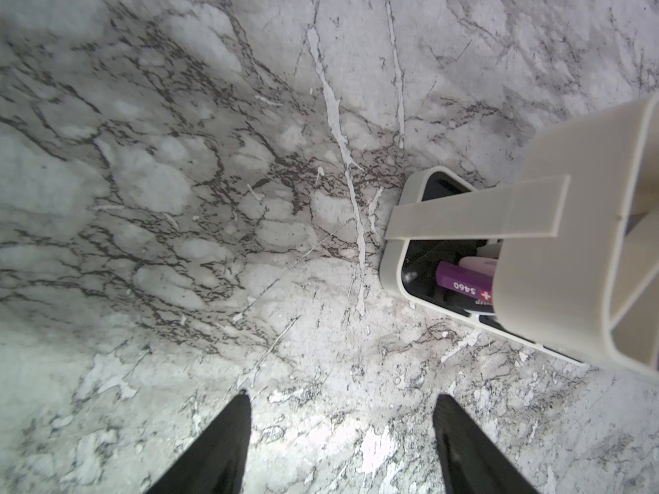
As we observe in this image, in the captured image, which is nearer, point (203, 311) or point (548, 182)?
point (548, 182)

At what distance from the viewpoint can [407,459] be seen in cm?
18.2

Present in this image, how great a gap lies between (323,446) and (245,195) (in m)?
0.139

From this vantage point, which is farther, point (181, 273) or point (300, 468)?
point (300, 468)

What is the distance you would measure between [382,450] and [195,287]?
14.9 centimetres

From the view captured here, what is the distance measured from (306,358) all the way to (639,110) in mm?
157

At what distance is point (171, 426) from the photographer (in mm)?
129

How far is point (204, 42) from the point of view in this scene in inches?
5.24

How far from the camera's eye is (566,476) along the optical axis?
0.837ft

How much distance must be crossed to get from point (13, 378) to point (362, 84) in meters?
0.205

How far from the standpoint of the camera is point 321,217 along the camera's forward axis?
0.514ft

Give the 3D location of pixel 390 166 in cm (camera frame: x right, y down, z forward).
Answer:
(3.9, -4.7, 17.4)

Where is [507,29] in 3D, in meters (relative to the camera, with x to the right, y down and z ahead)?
(0.138, -0.158, 0.212)

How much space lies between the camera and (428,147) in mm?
185

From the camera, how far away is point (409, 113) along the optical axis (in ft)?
0.586

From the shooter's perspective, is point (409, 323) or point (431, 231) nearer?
point (431, 231)

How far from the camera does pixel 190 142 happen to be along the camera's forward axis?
0.431 feet
